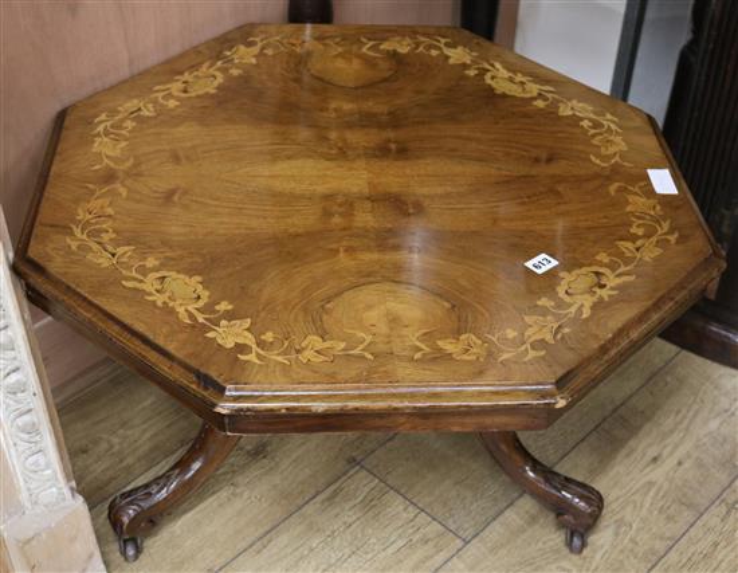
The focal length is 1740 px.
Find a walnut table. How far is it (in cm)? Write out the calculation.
Location: (360, 246)
Opposite edges: (27, 230), (719, 256)
Apparent size = √((719 - 27)² + (256 - 230)²) = 692 px
True size ≈ 99.4 cm
Depth = focal length × true size / apparent size = 1740 × 99.4 / 692 = 249.9 cm
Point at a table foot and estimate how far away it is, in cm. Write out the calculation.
Location: (167, 490)
Opposite edges: (117, 534), (228, 435)
Apparent size = √((228 - 117)² + (534 - 435)²) = 149 px
True size ≈ 23.2 cm
Depth = focal length × true size / apparent size = 1740 × 23.2 / 149 = 270.9 cm
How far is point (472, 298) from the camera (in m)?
2.391
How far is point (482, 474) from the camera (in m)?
2.879
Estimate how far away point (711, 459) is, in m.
2.922
